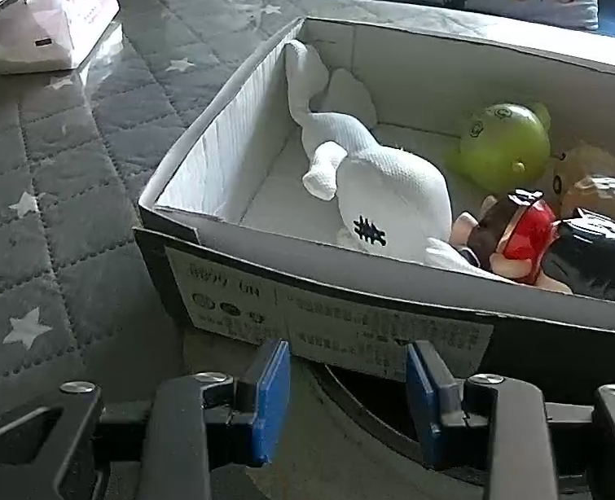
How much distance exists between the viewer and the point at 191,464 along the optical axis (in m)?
0.077

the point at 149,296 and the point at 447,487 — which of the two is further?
the point at 149,296

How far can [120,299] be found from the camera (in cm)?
27.8

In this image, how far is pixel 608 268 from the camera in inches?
8.36

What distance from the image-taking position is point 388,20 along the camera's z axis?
1.666ft

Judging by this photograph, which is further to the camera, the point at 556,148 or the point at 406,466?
the point at 556,148

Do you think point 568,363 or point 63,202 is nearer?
point 568,363

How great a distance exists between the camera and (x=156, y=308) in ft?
0.900

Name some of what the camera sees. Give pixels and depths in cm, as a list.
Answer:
- green round toy (503, 144): 28.1 cm
- white plush toy (393, 189): 25.3 cm
- black cardboard box (507, 352): 19.4 cm
- pink tissue pack (51, 26): 42.1 cm

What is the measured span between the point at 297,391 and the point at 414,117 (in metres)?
0.192

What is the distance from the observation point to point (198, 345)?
25.8 cm

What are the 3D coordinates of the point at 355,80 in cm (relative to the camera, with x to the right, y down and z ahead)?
(2.8, -9.9, 34.3)

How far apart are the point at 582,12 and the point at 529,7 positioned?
13.5 centimetres

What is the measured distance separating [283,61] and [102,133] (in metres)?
0.142

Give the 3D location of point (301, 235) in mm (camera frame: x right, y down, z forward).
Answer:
(-3, -7, 296)

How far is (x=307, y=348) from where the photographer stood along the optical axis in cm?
23.7

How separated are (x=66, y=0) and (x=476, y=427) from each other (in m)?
0.464

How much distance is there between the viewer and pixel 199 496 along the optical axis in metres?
0.071
